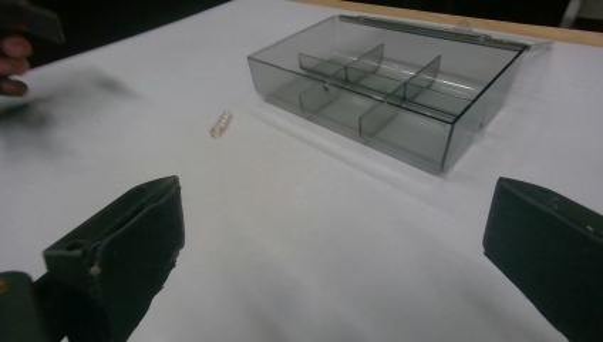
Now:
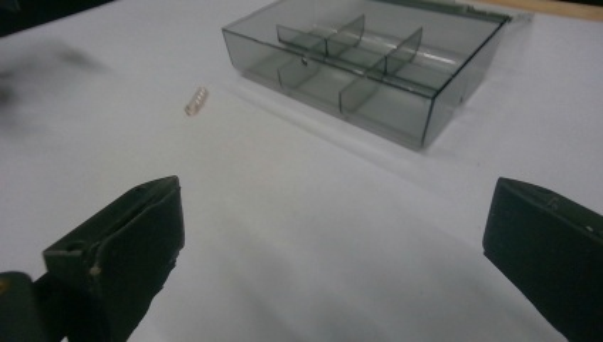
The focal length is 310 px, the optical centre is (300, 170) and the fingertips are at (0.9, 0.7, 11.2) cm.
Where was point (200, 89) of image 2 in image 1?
[225, 113]
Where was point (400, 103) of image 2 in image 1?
[419, 128]
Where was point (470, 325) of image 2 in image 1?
out of view
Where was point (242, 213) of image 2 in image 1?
[257, 230]
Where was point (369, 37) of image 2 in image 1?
[387, 65]
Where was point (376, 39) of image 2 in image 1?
[394, 66]
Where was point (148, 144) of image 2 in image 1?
[172, 164]
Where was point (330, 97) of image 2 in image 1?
[350, 122]
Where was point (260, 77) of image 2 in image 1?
[282, 102]
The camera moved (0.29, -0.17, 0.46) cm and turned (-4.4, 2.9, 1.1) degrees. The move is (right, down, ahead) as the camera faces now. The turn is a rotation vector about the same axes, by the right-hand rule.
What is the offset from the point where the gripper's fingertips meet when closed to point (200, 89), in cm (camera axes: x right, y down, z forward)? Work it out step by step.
In image 1: (225, 113)
Lens distortion: small
Without the rotation = (225, 113) rotated by (4.4, -2.9, -1.1) degrees = (205, 89)
Disparity in x = 205 - 200 = 5 px, too small to triangulate
Depth by eye ~ 27.8 cm
Right of the camera = (x - centre x) * depth / focal length = (200 - 300) * 27.8 / 310 = -9.0 cm
Down from the camera = (y - centre y) * depth / focal length = (89 - 170) * 27.8 / 310 = -7.3 cm
From the fingertips = (right, down, depth) - fingertips = (-9.0, -7.3, 27.8) - (0.9, 0.7, 11.2) = (-9.9, -8.0, 16.6) cm
Between the fingers? no
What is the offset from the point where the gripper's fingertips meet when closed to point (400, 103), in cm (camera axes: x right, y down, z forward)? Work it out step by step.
In image 1: (419, 128)
Lens distortion: small
Without the rotation = (419, 128) rotated by (4.4, -2.9, -1.1) degrees = (402, 102)
Disparity in x = 402 - 400 = 2 px, too small to triangulate
Depth by eye ~ 18.2 cm
Right of the camera = (x - centre x) * depth / focal length = (400 - 300) * 18.2 / 310 = 5.9 cm
Down from the camera = (y - centre y) * depth / focal length = (103 - 170) * 18.2 / 310 = -3.9 cm
From the fingertips = (right, down, depth) - fingertips = (5.9, -3.9, 18.2) - (0.9, 0.7, 11.2) = (5.0, -4.6, 7.0) cm
Between the fingers? no
